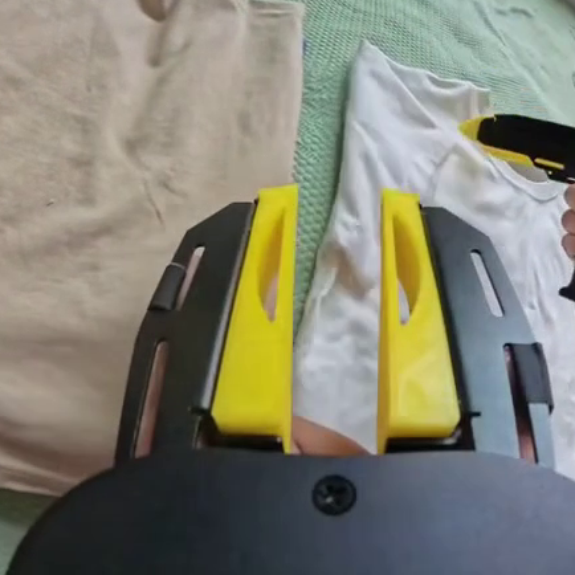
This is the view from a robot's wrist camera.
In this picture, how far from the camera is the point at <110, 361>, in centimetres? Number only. 19.2
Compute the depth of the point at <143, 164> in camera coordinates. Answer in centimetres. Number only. 22.2
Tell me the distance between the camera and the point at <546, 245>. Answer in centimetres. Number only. 44.5
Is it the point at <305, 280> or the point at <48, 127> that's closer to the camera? point at <48, 127>
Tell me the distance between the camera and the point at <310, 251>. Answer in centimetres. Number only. 31.3
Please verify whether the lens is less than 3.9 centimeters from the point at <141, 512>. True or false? false
